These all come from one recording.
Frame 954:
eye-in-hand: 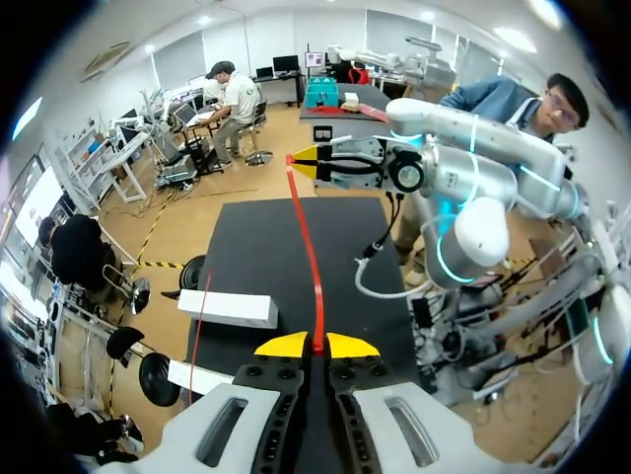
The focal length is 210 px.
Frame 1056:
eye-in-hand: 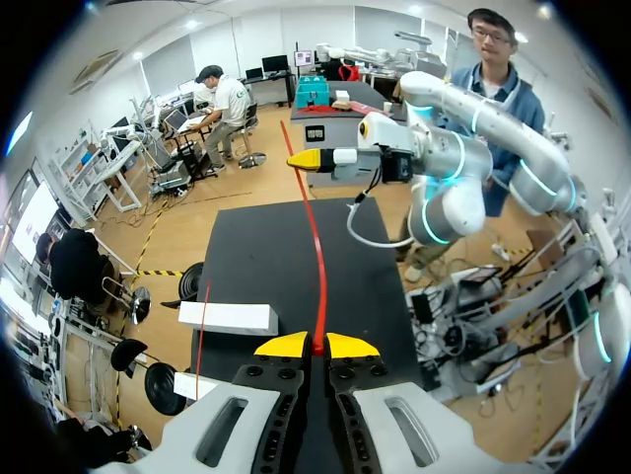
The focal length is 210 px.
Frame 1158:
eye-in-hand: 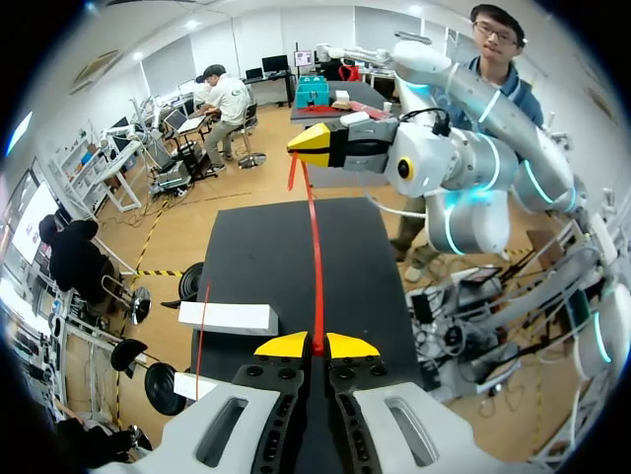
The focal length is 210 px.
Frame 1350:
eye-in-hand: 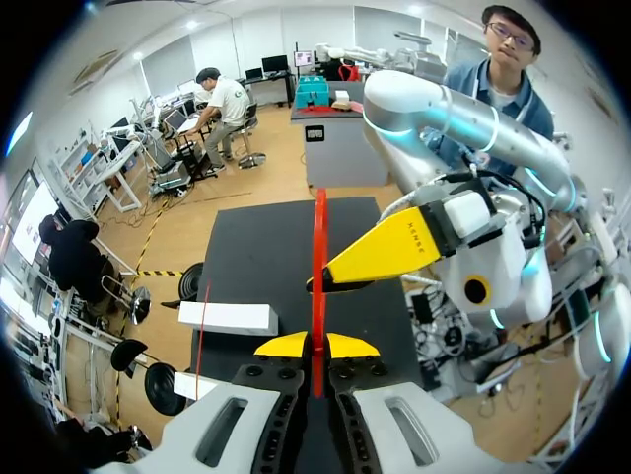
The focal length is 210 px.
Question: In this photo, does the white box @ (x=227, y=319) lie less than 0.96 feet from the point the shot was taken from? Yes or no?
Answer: No.

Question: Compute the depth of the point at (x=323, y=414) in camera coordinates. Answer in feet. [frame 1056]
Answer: 1.4

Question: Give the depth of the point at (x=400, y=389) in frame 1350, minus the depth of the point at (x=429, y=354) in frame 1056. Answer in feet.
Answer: -3.3

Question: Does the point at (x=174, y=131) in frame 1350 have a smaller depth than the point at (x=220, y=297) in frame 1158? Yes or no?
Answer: No.

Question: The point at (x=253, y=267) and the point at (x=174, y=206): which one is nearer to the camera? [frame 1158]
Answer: point at (x=253, y=267)

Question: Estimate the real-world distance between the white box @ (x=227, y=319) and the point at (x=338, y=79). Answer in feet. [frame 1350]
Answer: 13.3

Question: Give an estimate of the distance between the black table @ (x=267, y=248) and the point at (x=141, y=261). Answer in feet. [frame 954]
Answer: 6.2

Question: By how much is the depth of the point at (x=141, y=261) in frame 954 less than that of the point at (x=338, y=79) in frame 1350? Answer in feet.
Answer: 4.4

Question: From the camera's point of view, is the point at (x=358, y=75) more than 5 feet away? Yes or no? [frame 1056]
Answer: Yes.

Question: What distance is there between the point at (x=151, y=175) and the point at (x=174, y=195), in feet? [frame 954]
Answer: 3.8

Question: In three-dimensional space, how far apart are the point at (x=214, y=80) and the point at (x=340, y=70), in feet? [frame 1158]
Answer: 7.7

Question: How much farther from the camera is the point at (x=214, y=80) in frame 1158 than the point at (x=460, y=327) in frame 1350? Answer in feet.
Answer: 1.4

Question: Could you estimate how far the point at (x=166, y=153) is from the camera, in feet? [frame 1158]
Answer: 6.7

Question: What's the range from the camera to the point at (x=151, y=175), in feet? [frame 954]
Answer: 8.3

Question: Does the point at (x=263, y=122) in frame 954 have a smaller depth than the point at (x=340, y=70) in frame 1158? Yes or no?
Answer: Yes.

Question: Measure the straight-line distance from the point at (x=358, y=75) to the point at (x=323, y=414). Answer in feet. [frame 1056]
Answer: 13.5

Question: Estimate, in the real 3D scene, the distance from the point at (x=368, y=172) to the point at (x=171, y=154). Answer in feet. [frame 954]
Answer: 9.3

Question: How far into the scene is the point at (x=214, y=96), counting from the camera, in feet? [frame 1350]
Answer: 4.8

